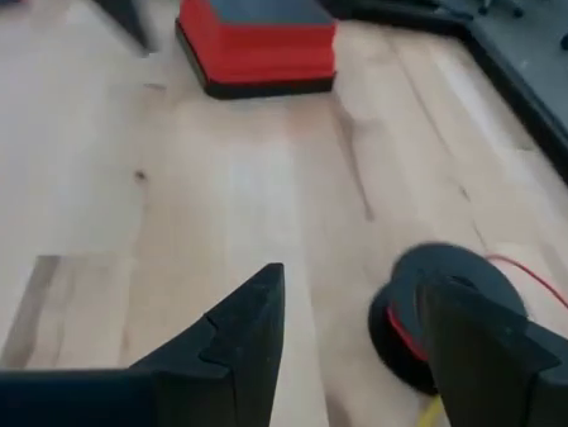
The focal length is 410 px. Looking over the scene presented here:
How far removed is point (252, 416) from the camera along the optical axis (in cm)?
7.3

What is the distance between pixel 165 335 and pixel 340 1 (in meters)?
0.400

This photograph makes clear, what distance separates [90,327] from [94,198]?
7.7 cm

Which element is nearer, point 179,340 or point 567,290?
point 179,340

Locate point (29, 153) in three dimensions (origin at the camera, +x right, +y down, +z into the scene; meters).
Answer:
(-0.145, -0.034, 0.244)

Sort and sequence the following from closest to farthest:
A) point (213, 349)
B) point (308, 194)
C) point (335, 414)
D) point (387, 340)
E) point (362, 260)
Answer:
point (213, 349), point (335, 414), point (387, 340), point (362, 260), point (308, 194)

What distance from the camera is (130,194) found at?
23.6cm

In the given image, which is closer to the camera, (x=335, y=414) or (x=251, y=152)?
(x=335, y=414)

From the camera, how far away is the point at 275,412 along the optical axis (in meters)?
0.171

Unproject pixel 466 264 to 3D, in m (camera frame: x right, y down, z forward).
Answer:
(0.088, 0.024, 0.192)

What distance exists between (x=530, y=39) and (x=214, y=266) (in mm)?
3228

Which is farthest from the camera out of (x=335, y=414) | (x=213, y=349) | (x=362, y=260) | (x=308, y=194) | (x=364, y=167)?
(x=364, y=167)

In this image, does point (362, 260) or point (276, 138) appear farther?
point (276, 138)

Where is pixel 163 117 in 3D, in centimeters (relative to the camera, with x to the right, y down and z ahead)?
(-8.2, -6.6, 28.6)

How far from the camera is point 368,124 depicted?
0.323 metres

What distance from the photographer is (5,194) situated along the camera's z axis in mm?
223

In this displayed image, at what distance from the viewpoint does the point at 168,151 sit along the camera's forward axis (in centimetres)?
26.5

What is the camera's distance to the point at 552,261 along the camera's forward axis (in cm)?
25.6

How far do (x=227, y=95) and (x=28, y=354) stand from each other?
0.209 metres

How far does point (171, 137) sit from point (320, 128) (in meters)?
0.108

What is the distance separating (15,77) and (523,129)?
41.0cm

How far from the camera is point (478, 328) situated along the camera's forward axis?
70 millimetres

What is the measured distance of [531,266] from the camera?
24.9 centimetres
